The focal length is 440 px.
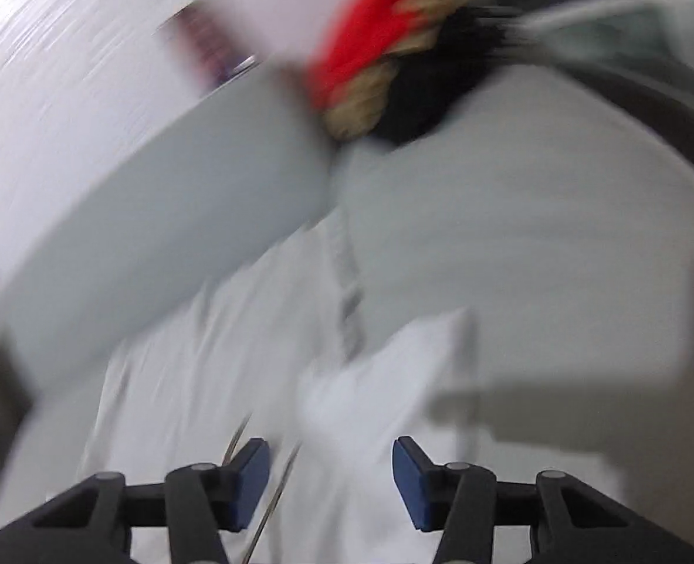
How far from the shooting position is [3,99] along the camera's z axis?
599mm

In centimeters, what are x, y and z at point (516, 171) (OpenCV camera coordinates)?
(11.9, -8.1, 28.7)

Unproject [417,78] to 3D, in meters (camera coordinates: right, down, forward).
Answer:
(0.074, -0.217, 0.422)

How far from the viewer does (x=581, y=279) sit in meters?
0.192

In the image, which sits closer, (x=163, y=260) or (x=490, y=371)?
(x=490, y=371)

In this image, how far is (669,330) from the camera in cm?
14.2

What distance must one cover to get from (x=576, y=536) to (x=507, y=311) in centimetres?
16.9

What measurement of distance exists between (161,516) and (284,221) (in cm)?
55.7

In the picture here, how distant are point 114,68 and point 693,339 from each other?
82.9 cm

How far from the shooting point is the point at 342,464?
0.882 feet

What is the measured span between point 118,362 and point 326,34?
2.046 feet

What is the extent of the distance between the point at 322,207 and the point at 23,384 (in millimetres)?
774

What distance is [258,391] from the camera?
38.6 cm

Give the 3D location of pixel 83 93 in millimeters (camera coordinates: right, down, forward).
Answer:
(-464, -361, 633)

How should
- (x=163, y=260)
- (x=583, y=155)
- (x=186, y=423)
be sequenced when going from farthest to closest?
(x=163, y=260) → (x=186, y=423) → (x=583, y=155)

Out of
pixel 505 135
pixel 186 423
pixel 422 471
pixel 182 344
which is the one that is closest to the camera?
pixel 422 471

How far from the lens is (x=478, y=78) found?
426 millimetres

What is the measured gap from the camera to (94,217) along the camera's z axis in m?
0.647

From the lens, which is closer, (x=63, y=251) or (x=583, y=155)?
(x=583, y=155)

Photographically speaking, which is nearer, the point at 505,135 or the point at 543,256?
the point at 543,256

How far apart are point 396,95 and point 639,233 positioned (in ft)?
1.100

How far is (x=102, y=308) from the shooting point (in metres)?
0.683

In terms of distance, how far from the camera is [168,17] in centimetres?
58.6
